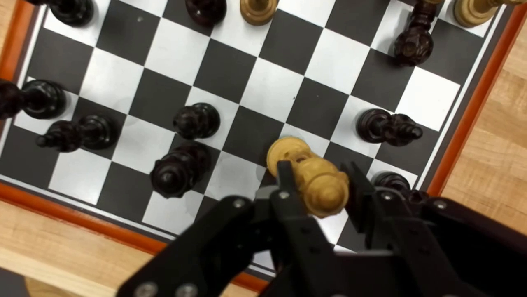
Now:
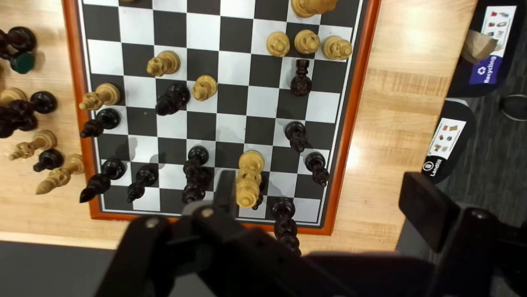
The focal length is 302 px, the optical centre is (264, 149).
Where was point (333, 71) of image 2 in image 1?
[460, 44]
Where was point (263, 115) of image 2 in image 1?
[332, 84]
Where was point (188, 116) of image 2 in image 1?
[210, 47]
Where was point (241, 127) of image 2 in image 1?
[289, 94]
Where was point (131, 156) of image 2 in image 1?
[84, 89]
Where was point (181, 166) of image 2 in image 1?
[164, 131]
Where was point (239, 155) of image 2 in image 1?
[271, 140]
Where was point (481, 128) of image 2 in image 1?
hidden
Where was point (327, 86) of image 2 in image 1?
[444, 67]
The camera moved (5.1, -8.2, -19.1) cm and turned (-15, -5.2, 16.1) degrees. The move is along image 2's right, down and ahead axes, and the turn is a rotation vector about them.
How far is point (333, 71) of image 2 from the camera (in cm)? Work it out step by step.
Same point in image 1: (460, 44)
Lens distortion: small
Without the rotation = (460, 44) rotated by (15, 5.2, -16.1) degrees = (482, -139)
Disparity in y = -139 - 71 = -210 px
Pixels from centre = -139 - 149 = -288 px
Depth = (focal length * move down - pixels from centre * move ahead) / disparity = (302 * (-8.2) - (-288) * (-19.1)) / (-210) = (-2476.4 - 5500.8) / (-210) = -7977.2 / (-210) = 38.0 cm
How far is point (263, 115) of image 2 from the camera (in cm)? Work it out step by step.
Same point in image 1: (332, 84)
Lens distortion: small
Without the rotation = (332, 84) rotated by (15, 5.2, -16.1) degrees = (335, -31)
Disparity in y = -31 - 115 = -146 px
Pixels from centre = -31 - 149 = -180 px
Depth = (focal length * move down - pixels from centre * move ahead) / disparity = (302 * (-8.2) - (-180) * (-19.1)) / (-146) = (-2476.4 - 3438) / (-146) = -5914.4 / (-146) = 40.5 cm
